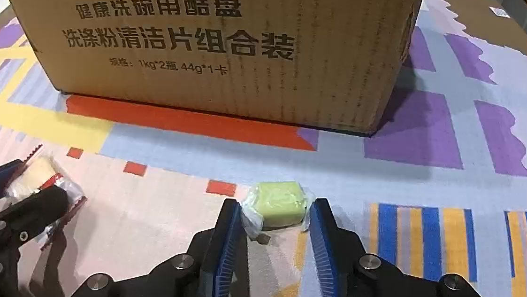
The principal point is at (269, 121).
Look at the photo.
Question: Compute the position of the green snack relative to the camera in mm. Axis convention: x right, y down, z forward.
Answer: (2, 29, 117)

